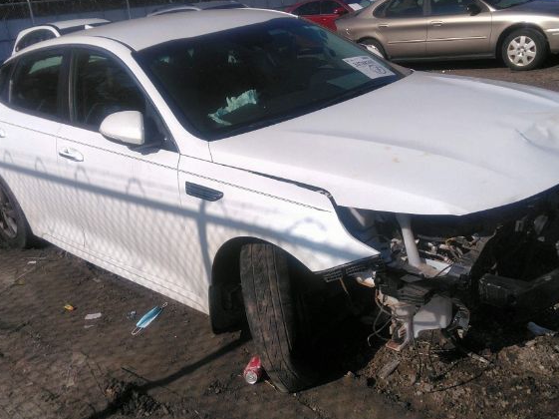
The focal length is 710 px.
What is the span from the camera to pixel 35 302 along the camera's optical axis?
506cm

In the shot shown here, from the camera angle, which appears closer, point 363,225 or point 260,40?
point 363,225

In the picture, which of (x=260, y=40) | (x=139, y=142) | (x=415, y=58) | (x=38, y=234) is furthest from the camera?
(x=415, y=58)

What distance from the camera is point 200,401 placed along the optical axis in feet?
11.9

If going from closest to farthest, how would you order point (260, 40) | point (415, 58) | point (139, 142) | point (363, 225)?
point (363, 225) → point (139, 142) → point (260, 40) → point (415, 58)

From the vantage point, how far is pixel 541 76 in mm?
10611

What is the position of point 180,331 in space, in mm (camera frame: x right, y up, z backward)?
(-611, -756, -4400)

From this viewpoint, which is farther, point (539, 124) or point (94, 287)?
point (94, 287)

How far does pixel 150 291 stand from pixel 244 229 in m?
1.84

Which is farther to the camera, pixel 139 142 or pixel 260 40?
pixel 260 40

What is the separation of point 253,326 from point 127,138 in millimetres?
1200

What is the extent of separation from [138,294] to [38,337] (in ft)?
2.44

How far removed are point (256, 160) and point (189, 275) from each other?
0.85m

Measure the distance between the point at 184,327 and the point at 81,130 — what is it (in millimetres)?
1397

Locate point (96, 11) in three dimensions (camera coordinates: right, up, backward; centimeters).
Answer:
(-608, 656, -2354)

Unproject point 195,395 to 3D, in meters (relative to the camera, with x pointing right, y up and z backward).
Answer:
(-0.43, -0.97, -3.69)

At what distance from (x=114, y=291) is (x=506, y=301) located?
302cm

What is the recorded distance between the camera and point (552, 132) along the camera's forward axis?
138 inches

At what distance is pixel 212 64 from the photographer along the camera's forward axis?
419cm

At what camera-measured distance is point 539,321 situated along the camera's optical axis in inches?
151

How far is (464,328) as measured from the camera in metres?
3.22

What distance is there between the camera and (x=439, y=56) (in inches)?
472

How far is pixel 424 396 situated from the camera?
3410mm
